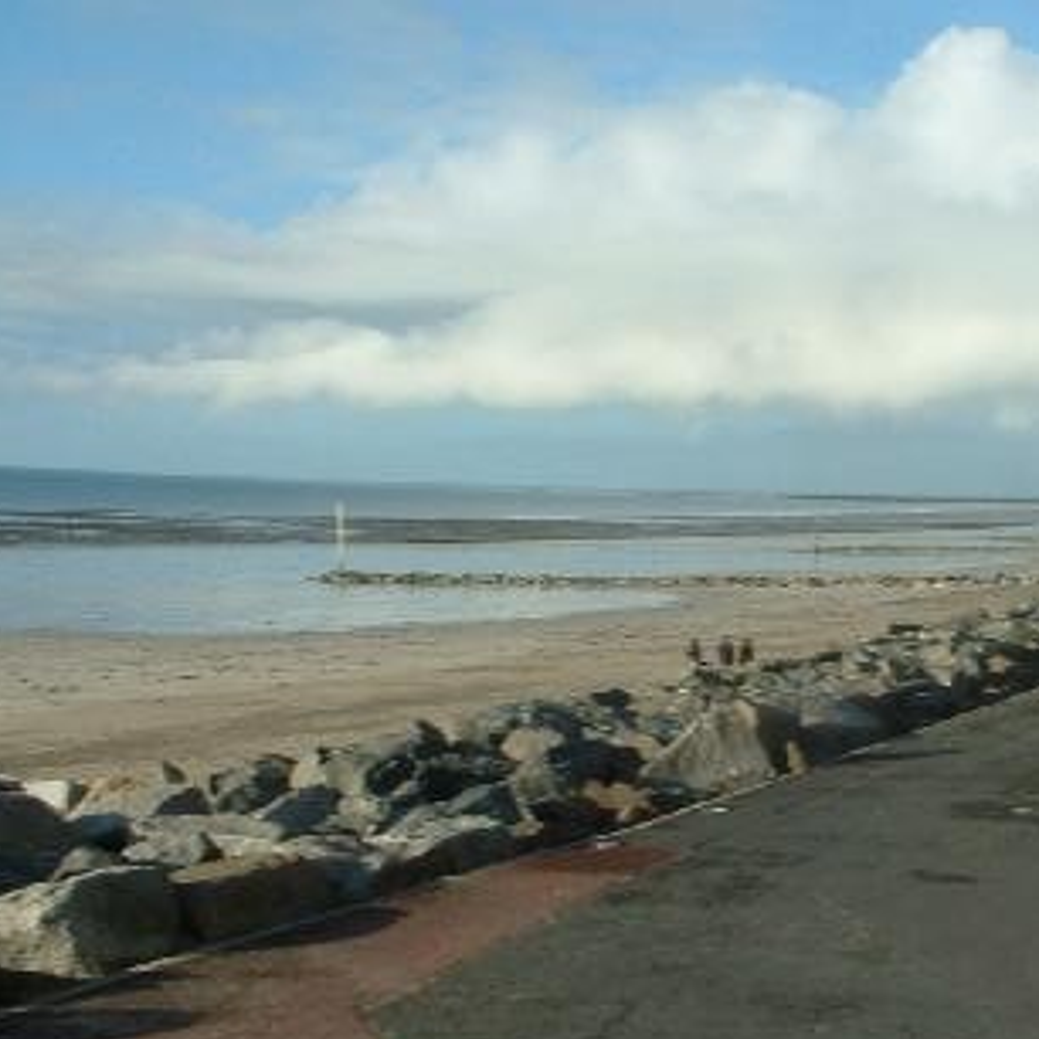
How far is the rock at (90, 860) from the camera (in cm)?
998.4
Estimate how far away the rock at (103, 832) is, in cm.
1093.8
